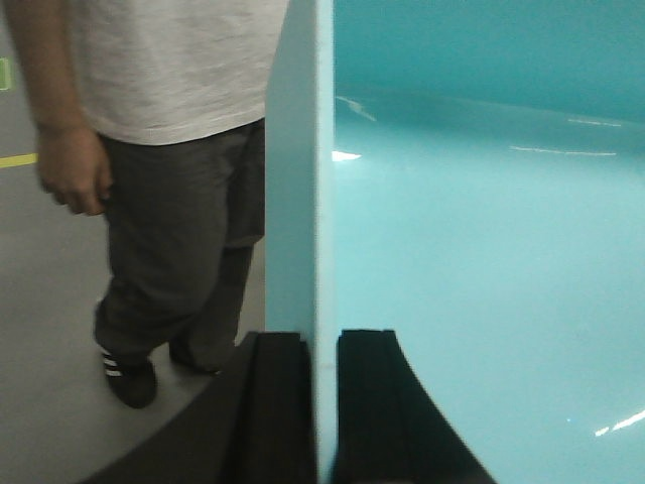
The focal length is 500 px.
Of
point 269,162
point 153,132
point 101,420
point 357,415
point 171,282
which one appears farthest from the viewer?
point 101,420

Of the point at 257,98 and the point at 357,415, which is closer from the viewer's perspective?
the point at 357,415

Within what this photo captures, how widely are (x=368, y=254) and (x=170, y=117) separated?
462 mm

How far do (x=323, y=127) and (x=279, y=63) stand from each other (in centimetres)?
11.4

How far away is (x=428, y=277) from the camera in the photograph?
0.755 ft

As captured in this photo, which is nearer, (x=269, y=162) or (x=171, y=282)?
(x=269, y=162)

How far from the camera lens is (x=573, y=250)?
0.819 feet

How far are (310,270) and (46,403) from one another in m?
1.21

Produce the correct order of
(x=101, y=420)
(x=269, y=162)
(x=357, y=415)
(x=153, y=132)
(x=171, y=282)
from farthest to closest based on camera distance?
(x=101, y=420)
(x=171, y=282)
(x=153, y=132)
(x=269, y=162)
(x=357, y=415)

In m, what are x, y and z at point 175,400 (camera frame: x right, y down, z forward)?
(-0.313, 0.418, 1.166)

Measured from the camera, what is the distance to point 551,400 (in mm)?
228

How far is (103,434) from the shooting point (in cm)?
108.1

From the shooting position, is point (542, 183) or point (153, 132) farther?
point (153, 132)

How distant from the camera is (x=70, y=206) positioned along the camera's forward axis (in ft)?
2.13

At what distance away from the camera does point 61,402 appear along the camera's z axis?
110.6 cm

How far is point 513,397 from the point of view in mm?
225

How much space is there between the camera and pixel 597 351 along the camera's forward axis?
9.49 inches

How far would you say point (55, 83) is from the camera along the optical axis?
0.57 meters

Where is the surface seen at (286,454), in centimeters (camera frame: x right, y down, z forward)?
(-0.4, 3.8, 8.1)

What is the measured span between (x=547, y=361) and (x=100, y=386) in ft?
3.72

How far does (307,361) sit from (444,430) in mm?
32

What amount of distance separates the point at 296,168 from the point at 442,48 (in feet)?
0.45

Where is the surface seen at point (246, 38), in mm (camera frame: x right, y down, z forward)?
(-80, -227, 621)
